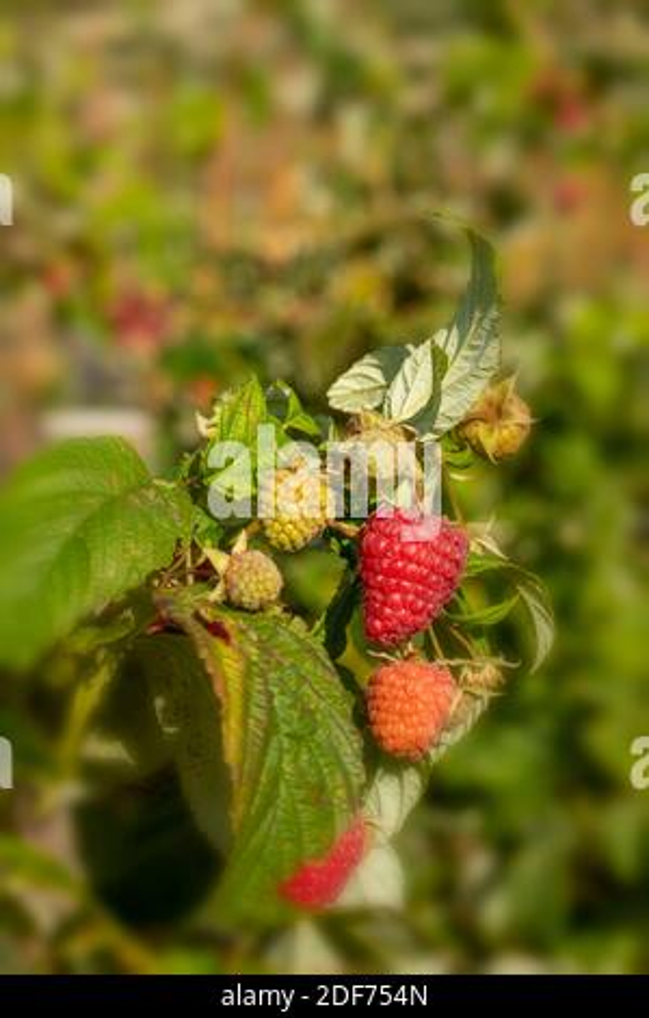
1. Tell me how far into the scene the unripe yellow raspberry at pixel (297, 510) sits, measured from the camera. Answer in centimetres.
44.1
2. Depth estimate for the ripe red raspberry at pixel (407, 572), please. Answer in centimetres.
42.3
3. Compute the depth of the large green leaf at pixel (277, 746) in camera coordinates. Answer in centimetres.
42.0
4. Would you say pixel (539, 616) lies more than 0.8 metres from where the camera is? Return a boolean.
False
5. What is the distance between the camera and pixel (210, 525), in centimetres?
45.1
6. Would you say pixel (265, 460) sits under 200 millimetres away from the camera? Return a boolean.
False
